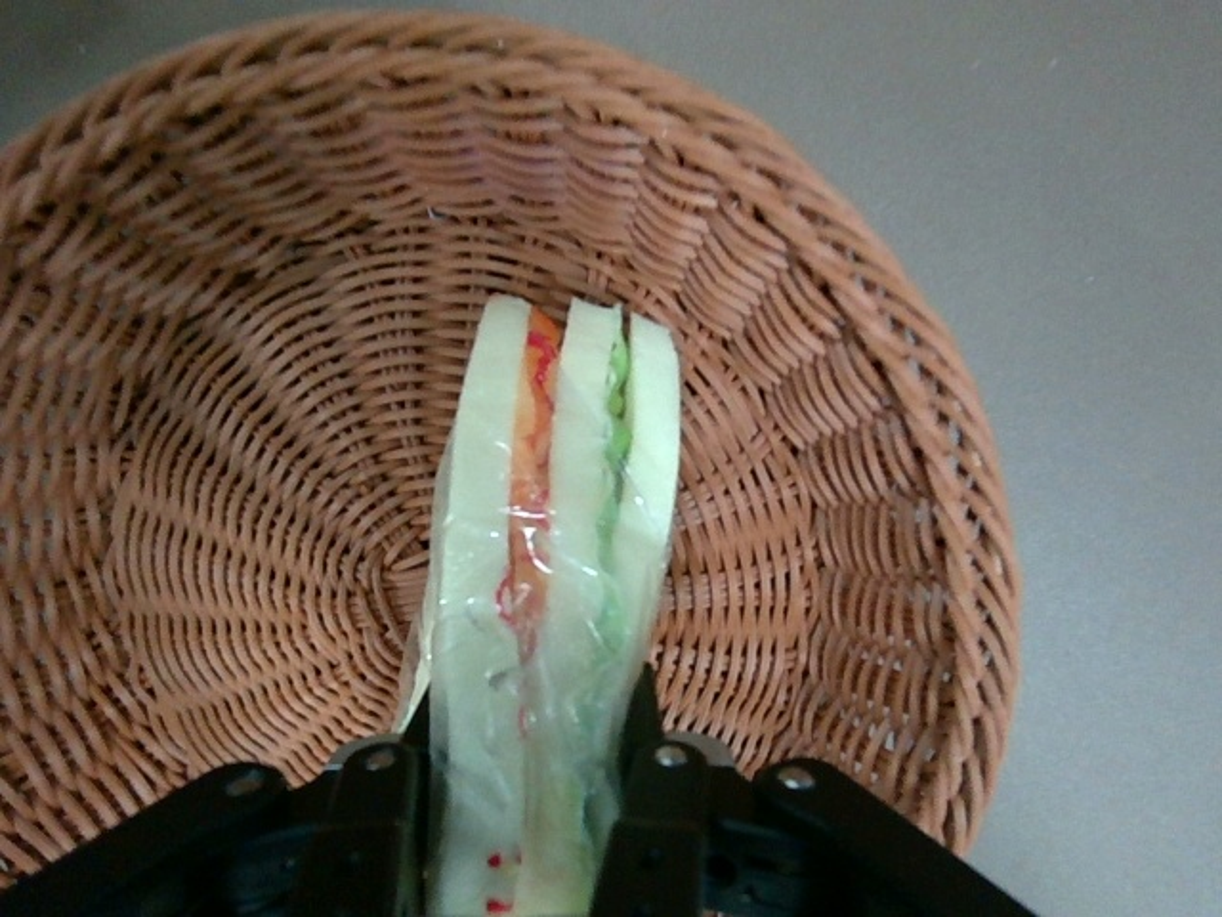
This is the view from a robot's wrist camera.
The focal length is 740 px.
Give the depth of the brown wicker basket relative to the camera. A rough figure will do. around 20 cm
